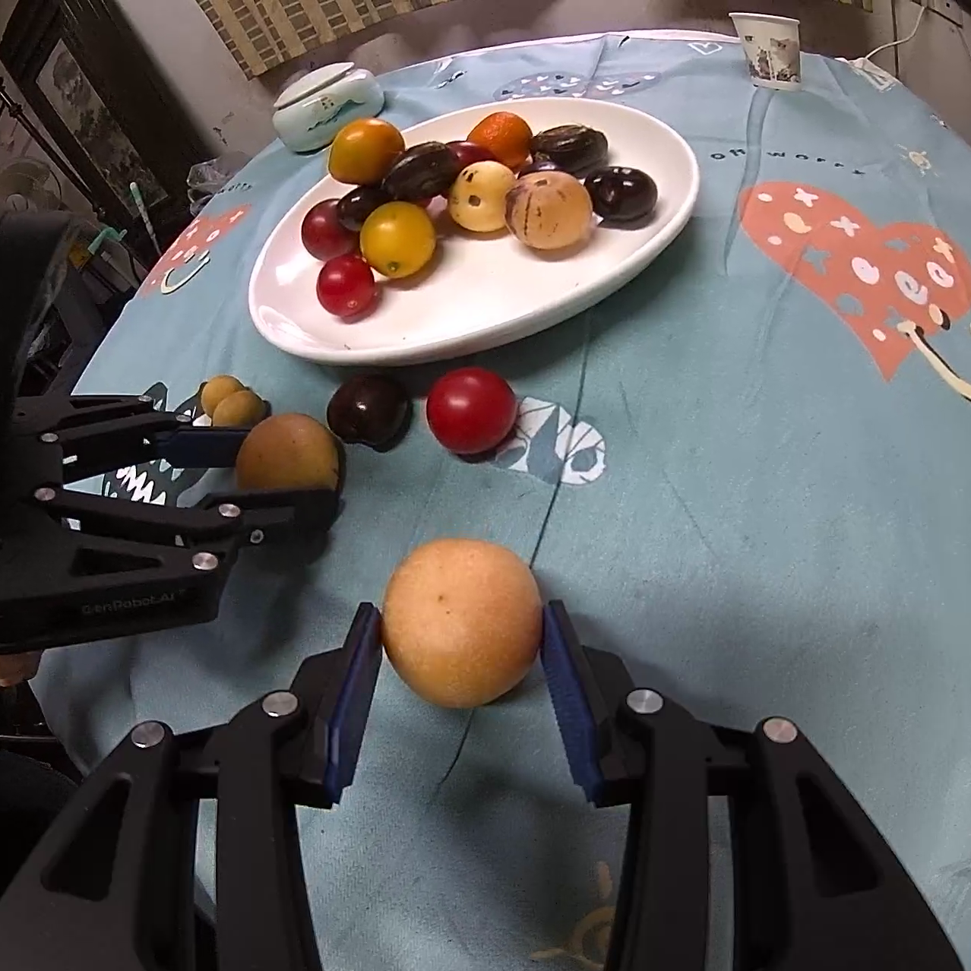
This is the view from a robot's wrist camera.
**Question:** Compare the true physical dimensions of the dark fruit at pixel [624, 194] and the tan round fruit at pixel [463, 605]. Which is smaller?
A. the dark fruit
B. the tan round fruit
**Answer:** A

**Question:** Relative to the tan round fruit at pixel [463, 605], is the dark fruit at pixel [624, 194] on the left or the right in the image?
A. left
B. right
**Answer:** B

**Question:** To get the plate at pixel [485, 292] over to the tan round fruit at pixel [463, 605], would it have to move closer to the camera or farther from the camera?
A. closer
B. farther
**Answer:** A

**Question:** Imagine the robot picked up the tan round fruit at pixel [463, 605] and placed it at the dark fruit at pixel [624, 194]. Would it have moved the object closer to the camera or farther from the camera?
A. closer
B. farther
**Answer:** B

**Question:** Is the red fruit at pixel [472, 403] too wide to fit between the fingers when they open to 0.8 in?
A. No
B. Yes
**Answer:** B

**Question:** Against the tan round fruit at pixel [463, 605] as a reference, what is the depth of the red fruit at pixel [472, 403] relative to the camera? Pick farther or closer.
A. farther
B. closer
**Answer:** A

